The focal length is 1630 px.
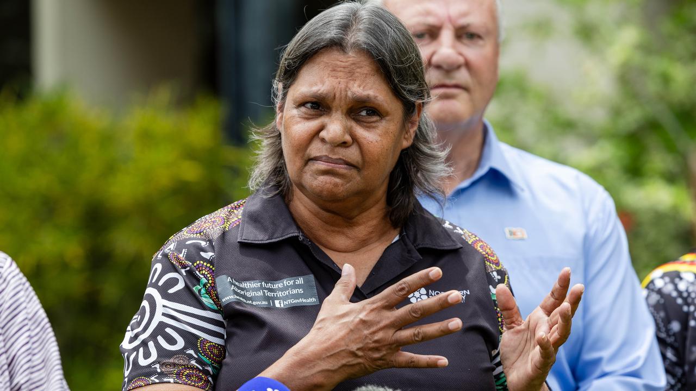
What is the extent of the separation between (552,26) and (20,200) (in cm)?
417

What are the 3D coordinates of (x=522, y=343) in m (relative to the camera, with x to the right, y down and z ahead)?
(0.50, 0.42, 4.67)

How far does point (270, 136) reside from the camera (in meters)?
5.21

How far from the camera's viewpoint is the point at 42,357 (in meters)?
4.99

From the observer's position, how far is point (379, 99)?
462 centimetres

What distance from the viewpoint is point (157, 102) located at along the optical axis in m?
12.9

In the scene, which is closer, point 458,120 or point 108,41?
point 458,120

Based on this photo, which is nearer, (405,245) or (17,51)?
(405,245)

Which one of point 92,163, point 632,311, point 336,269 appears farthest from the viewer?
point 92,163

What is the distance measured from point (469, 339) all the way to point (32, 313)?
54.6 inches

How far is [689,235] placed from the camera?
36.9 ft

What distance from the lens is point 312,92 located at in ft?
14.9

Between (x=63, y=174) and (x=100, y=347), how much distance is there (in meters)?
1.28

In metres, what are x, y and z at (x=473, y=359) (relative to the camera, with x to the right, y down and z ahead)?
(0.35, 0.45, 4.50)

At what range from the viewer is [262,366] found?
421 cm

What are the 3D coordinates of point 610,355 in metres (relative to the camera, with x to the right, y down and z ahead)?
(0.95, 0.58, 5.93)

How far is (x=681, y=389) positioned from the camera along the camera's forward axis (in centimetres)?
628

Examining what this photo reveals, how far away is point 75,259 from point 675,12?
16.4 feet

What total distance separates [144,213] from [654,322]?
5.58m

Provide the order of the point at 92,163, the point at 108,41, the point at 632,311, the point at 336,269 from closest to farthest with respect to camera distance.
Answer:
the point at 336,269 < the point at 632,311 < the point at 92,163 < the point at 108,41

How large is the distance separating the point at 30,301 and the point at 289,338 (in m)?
1.13

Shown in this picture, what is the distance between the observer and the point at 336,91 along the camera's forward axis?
14.8 feet

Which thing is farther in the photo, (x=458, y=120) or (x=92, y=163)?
(x=92, y=163)
